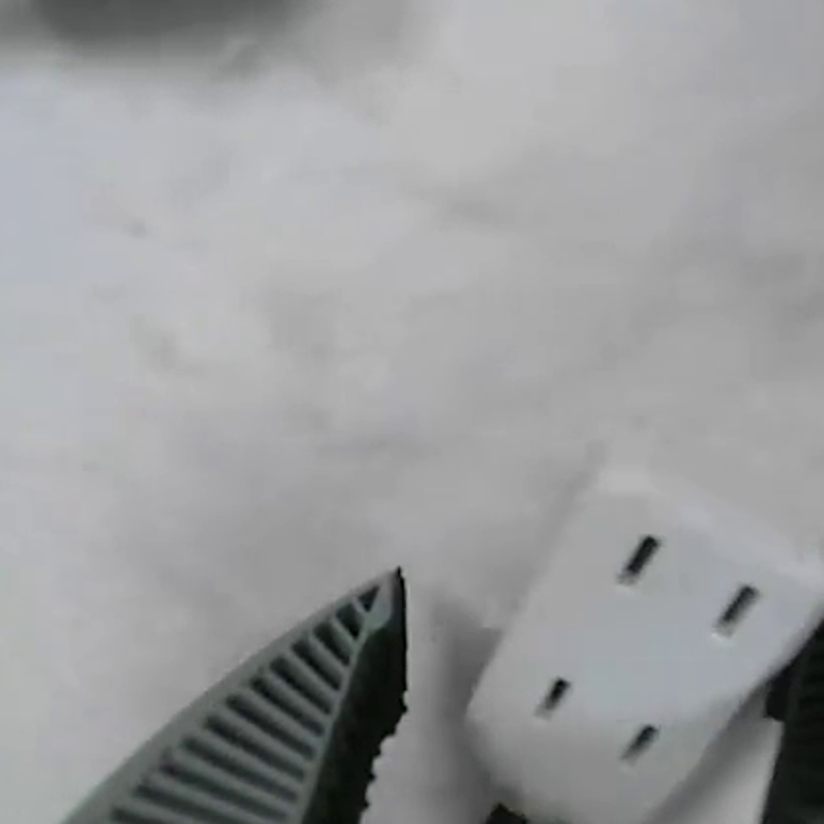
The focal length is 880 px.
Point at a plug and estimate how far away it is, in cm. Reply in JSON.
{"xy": [669, 605], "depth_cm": 10.0}
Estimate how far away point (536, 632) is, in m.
0.107
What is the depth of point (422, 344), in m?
0.119
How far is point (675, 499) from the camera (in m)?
0.096
